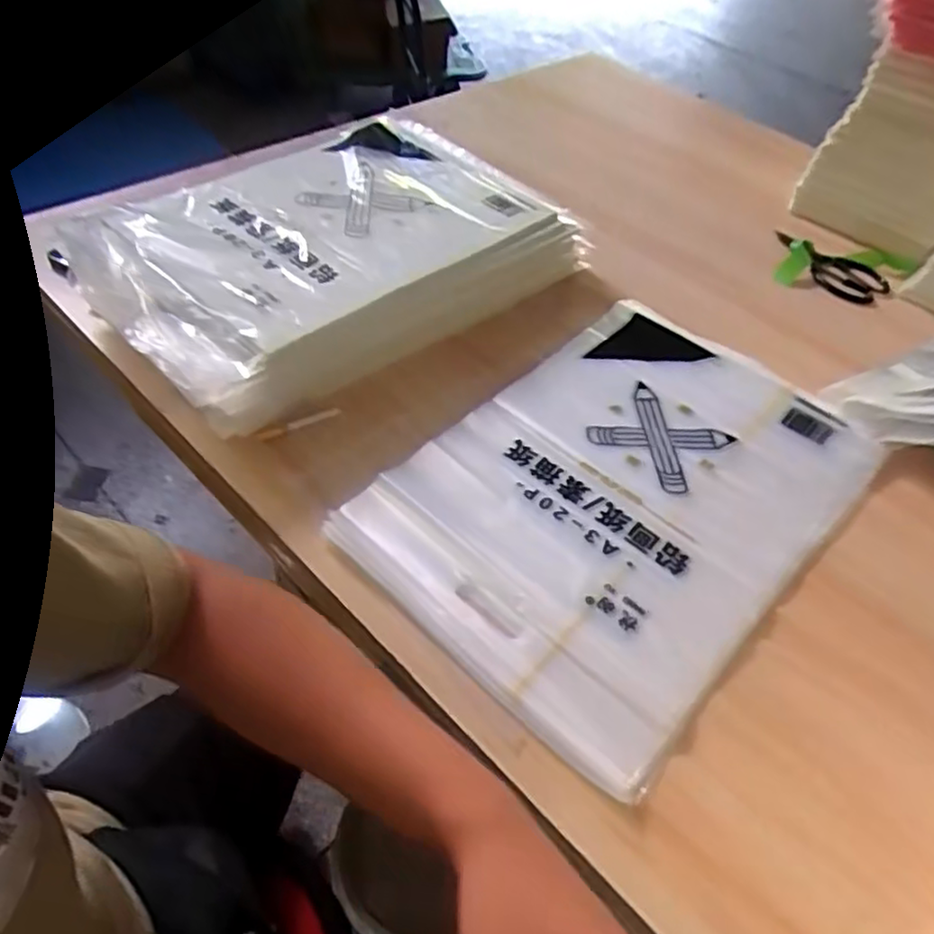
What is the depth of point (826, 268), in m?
0.94
